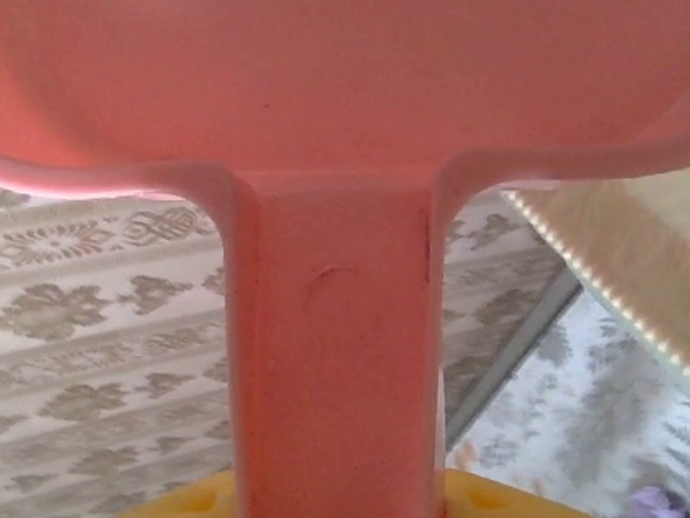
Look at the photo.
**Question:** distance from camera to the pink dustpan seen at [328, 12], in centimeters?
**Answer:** 10.4 centimeters

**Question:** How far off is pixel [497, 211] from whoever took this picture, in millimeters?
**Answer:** 504 millimeters

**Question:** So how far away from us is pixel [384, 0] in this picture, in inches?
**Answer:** 4.1 inches

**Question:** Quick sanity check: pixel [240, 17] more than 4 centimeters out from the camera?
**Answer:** yes

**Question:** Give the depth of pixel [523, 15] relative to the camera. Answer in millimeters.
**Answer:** 104 millimeters

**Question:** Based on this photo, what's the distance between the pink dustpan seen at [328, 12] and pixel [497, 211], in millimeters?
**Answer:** 418 millimeters

